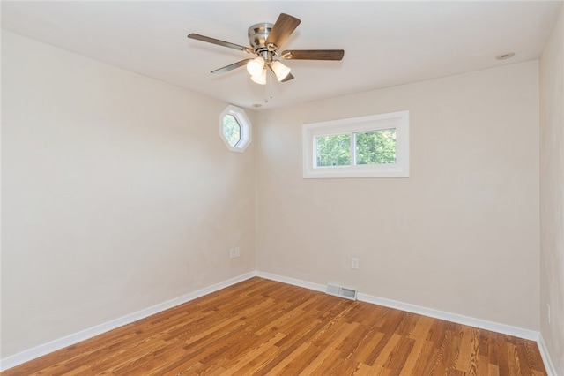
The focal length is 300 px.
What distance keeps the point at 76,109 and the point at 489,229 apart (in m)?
3.88

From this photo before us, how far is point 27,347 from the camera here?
89.5 inches

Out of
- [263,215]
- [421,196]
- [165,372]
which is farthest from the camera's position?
[263,215]

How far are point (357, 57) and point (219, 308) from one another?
289 centimetres

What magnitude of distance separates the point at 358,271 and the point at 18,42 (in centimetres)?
382

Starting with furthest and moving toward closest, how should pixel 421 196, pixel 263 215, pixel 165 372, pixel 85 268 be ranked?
pixel 263 215 > pixel 421 196 > pixel 85 268 > pixel 165 372

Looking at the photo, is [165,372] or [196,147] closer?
[165,372]

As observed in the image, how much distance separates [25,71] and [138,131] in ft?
3.14

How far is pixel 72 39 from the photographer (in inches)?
90.8

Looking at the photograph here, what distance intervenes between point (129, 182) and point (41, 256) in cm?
93

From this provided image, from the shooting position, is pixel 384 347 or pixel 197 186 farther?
pixel 197 186

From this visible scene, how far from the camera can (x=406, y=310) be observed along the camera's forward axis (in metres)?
3.23

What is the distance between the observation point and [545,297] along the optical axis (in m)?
2.34

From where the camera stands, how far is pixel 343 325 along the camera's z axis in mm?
2895

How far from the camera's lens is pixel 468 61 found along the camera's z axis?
2.65 metres

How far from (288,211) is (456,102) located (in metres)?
2.35

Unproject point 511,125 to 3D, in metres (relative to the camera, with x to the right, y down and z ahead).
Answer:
(2.09, -0.56, 2.70)

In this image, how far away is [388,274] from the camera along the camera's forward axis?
3.37 metres

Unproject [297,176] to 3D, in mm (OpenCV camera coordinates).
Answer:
(212, -164, 4094)

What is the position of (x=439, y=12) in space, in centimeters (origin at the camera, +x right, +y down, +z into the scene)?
(102, -113, 193)

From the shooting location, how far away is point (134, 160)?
299cm

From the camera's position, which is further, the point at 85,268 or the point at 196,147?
the point at 196,147

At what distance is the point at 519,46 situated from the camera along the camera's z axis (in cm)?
236
